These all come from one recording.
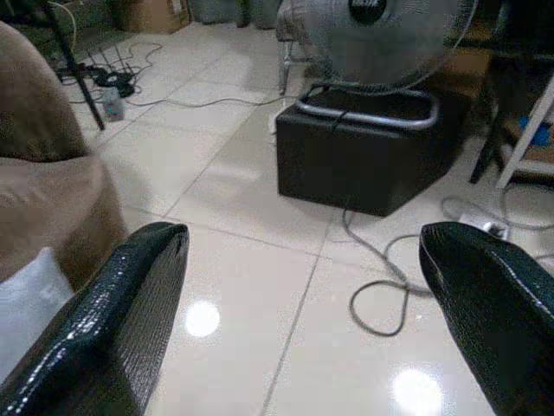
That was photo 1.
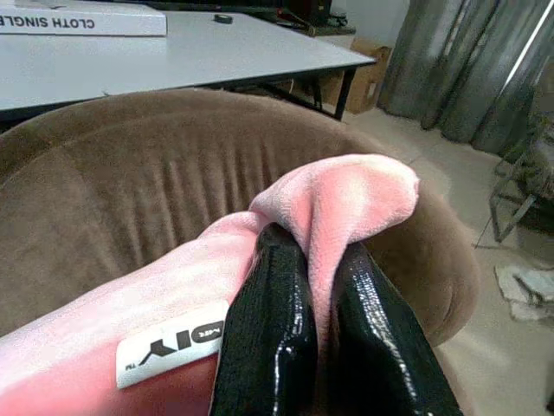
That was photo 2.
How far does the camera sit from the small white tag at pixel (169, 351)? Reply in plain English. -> Its depth is about 0.081 metres.
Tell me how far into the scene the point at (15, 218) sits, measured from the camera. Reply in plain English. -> Close to 0.415 metres.
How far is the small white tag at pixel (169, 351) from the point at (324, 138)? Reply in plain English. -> ~0.610 metres
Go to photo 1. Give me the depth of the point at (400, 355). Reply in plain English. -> Estimated at 0.787 metres.
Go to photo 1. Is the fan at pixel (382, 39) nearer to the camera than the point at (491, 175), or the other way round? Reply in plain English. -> Closer: the fan at pixel (382, 39)
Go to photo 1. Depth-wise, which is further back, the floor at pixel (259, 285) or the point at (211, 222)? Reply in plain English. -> I think the point at (211, 222).
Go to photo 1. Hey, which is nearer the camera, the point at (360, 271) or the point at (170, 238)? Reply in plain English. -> The point at (170, 238) is closer.
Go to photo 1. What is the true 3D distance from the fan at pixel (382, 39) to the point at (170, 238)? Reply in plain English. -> That's roughly 0.879 metres.
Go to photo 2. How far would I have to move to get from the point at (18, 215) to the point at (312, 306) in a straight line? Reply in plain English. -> Roughly 0.473 metres.
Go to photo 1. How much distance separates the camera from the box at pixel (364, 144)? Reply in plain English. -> About 0.936 metres.
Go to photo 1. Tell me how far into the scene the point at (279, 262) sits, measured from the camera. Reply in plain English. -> The point at (279, 262) sits about 0.987 metres away.
